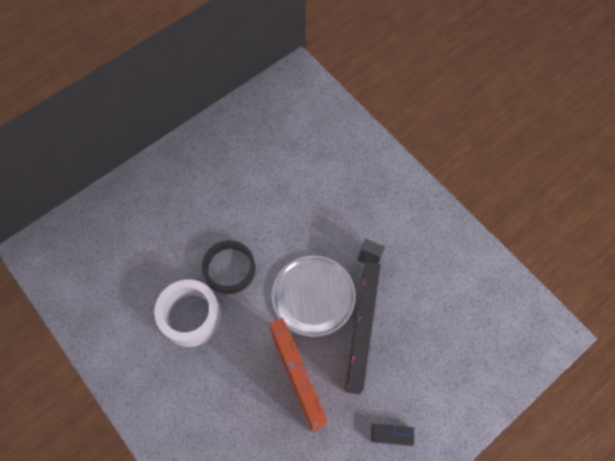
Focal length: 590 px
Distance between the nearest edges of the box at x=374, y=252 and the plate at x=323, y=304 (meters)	0.030
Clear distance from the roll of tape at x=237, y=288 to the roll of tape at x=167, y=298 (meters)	0.009
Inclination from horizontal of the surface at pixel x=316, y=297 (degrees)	0
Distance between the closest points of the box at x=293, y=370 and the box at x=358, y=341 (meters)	0.051
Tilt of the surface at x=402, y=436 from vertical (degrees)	90
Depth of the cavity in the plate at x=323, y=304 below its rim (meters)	0.009
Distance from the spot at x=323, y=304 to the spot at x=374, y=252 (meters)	0.126
